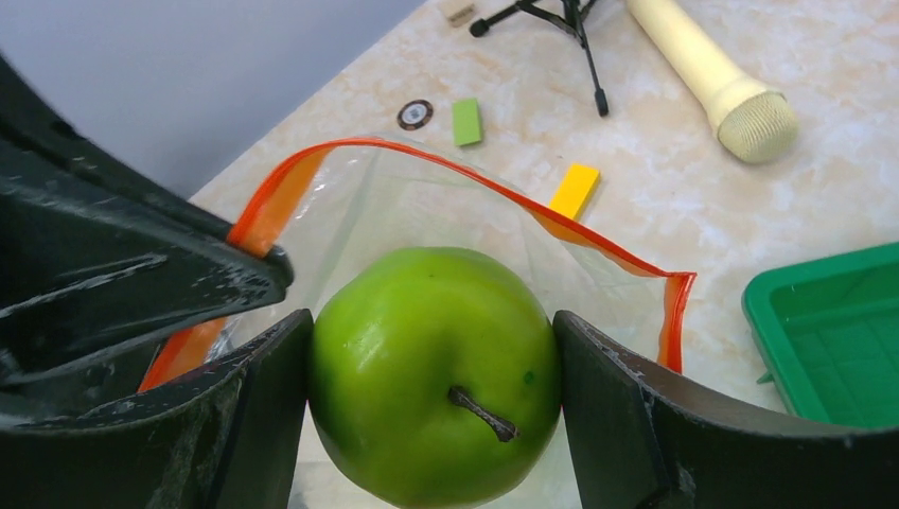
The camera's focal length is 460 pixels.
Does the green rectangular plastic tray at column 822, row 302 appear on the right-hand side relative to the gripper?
Yep
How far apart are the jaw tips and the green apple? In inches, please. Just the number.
1.5
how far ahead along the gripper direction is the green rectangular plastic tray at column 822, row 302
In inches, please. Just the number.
2.8
